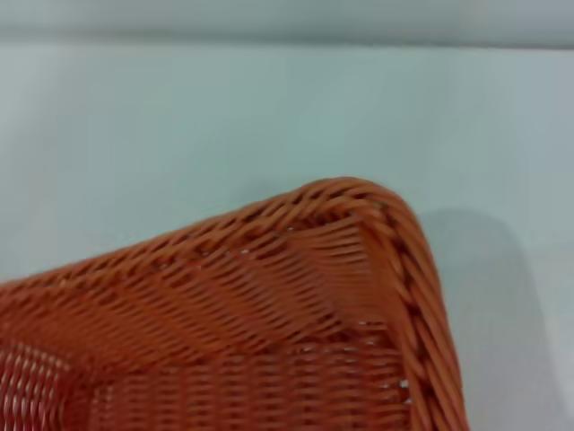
**Question:** Can you tell how far the spot at [183, 94] is from the camera?
**Answer:** Approx. 42.3 centimetres

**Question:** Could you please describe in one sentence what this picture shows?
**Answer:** The picture shows a corner of an empty-looking, reddish-brown woven basket with a braided rim, resting on a plain pale surface.

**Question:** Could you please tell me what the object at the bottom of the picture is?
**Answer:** A woven basket

**Question:** How much extra distance from the camera does the spot at [404, 118] have compared with the spot at [543, 237]?
**Answer:** Approx. 5.5 centimetres

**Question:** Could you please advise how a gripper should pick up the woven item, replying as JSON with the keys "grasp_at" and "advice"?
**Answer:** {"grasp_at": "the braided rim", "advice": "Close one finger inside and one outside the rim, grip gently so the weave isn't crushed, and lift slowly while keeping it level."}

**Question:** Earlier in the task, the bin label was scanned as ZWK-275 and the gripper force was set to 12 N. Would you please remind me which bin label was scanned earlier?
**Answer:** ZWK-275

